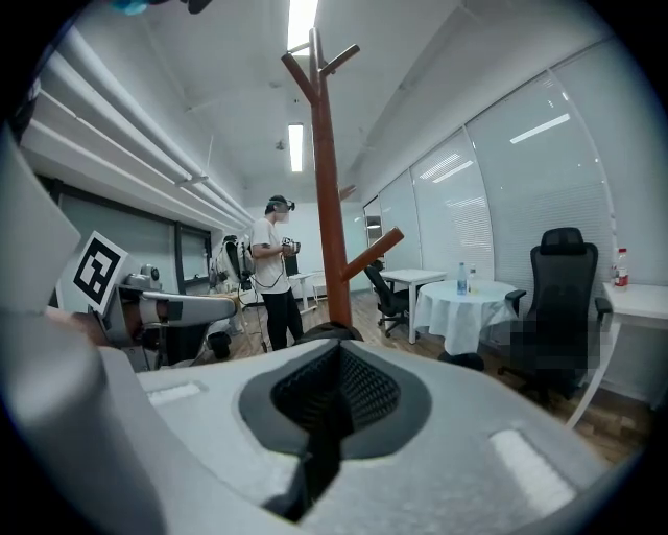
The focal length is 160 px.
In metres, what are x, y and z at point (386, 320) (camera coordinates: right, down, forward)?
(0.748, 0.848, 2.229)

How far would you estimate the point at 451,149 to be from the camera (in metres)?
1.428

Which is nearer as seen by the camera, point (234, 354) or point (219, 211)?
point (234, 354)

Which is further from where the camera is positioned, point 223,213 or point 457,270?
point 223,213

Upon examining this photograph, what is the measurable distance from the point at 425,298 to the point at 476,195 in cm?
128.8

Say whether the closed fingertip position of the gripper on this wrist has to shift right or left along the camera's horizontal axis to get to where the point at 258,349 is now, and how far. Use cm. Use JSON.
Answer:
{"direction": "left", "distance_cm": 105.7}

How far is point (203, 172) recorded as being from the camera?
121.5cm

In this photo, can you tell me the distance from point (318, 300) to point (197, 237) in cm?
305.0

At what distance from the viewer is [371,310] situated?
117.83 inches

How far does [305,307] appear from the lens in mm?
3116

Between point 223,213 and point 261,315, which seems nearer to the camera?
point 223,213

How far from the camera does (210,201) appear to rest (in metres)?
1.841

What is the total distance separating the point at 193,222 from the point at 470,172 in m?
3.806

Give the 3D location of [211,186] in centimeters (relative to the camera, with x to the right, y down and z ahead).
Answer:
(-149.5, -92.1, 147.3)

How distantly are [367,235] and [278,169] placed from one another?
2.965m

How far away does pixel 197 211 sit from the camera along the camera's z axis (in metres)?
1.913

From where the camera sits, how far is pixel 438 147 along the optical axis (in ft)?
5.248

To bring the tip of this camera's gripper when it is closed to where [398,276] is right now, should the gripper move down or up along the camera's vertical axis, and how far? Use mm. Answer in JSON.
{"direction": "down", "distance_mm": 109}

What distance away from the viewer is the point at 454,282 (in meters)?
1.362

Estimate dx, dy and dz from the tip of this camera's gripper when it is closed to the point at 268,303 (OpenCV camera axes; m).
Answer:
(-0.633, 0.321, 1.282)

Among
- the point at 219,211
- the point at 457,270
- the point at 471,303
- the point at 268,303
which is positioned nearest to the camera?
the point at 471,303

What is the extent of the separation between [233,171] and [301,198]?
179.5 centimetres

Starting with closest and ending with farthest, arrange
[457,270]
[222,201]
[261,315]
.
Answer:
1. [457,270]
2. [222,201]
3. [261,315]

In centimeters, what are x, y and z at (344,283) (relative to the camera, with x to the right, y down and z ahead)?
(1.1, 2.7, 21.4)

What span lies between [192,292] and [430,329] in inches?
124.95

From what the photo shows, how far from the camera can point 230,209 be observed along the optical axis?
92.73 inches

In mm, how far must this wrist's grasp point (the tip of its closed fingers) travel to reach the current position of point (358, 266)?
111
